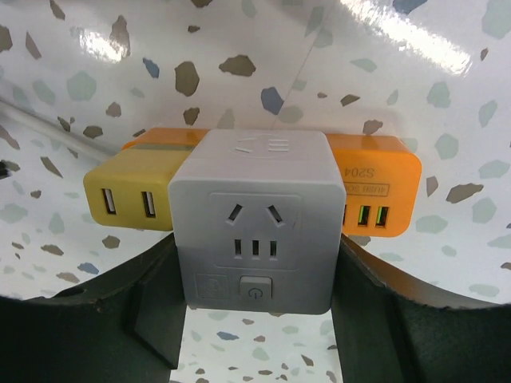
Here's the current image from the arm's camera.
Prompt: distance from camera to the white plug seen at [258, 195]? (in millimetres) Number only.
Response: 101

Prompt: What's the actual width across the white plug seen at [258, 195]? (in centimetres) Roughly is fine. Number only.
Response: 6

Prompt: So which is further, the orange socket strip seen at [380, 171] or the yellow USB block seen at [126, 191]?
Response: orange socket strip

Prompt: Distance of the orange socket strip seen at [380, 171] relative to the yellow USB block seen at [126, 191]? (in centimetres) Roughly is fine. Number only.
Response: 11

